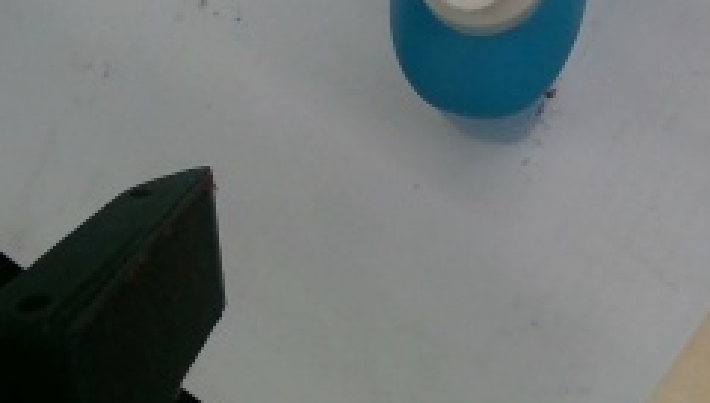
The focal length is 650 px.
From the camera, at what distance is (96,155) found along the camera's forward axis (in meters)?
0.382

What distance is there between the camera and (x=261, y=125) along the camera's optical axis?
35.5 centimetres

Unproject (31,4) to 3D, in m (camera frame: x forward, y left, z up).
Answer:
(0.387, 0.184, 0.114)

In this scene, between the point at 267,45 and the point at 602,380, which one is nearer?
the point at 602,380

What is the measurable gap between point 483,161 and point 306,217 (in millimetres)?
100

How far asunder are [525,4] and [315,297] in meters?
0.243

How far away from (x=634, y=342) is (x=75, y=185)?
31.6 cm

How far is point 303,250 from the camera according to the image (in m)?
0.354

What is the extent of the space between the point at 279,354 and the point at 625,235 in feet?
0.634

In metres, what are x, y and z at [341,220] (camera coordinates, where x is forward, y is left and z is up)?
(0.347, 0.006, -0.010)

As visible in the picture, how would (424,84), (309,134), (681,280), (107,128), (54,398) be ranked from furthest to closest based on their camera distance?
1. (107,128)
2. (309,134)
3. (681,280)
4. (424,84)
5. (54,398)

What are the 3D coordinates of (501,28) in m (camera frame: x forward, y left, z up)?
(0.147, -0.035, 0.041)

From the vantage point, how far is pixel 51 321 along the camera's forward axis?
0.065m

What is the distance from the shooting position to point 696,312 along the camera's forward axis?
30.3 centimetres

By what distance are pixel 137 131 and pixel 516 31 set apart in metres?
0.273

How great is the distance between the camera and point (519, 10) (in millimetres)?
138

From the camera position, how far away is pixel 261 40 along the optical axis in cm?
35.2

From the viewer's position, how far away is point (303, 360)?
35.8 centimetres

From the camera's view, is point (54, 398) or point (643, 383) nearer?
point (54, 398)

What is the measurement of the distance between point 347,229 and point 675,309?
172mm

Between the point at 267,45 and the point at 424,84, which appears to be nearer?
the point at 424,84

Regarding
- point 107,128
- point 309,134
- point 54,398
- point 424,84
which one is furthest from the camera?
point 107,128

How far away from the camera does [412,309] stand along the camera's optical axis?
34.0 centimetres
